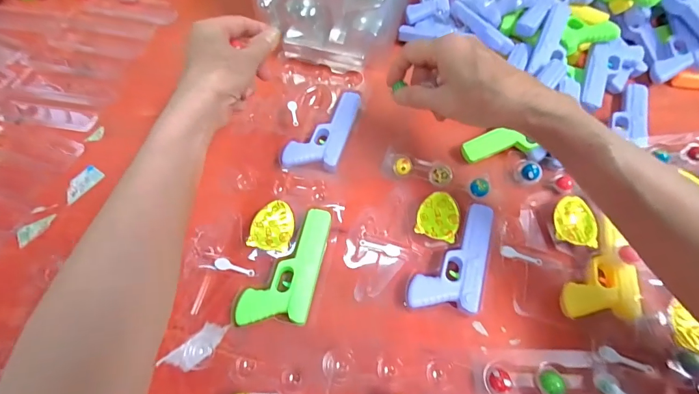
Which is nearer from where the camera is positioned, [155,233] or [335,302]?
[155,233]

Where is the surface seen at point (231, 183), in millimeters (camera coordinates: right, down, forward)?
(-125, -14, 387)

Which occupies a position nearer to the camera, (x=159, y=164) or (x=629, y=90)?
(x=159, y=164)

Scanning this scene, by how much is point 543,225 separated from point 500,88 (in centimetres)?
15.9

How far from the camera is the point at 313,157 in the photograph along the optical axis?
39.2 centimetres

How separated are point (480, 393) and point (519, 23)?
1.400 feet

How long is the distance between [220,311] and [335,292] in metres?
0.104

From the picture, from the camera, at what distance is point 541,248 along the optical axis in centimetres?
35.7

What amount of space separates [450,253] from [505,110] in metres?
0.136

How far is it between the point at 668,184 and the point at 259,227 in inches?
12.32

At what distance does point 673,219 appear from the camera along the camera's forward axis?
0.757ft

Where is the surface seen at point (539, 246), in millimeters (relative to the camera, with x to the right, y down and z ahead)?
(185, 48, 358)

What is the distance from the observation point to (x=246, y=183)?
385 millimetres

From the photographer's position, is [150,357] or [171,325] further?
[171,325]

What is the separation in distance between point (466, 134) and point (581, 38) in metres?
0.208

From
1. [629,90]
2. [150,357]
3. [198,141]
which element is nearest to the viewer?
[150,357]

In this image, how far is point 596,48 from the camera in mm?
451

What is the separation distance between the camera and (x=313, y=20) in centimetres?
43.6

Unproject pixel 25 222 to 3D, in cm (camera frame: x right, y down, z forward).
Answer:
(-33.5, 2.6, 37.5)

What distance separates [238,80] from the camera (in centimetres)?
31.4

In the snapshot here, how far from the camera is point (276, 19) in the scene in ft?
1.460

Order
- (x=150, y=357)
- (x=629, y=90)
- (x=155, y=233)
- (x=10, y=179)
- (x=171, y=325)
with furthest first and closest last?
1. (x=629, y=90)
2. (x=10, y=179)
3. (x=171, y=325)
4. (x=155, y=233)
5. (x=150, y=357)

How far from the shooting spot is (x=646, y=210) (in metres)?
0.241
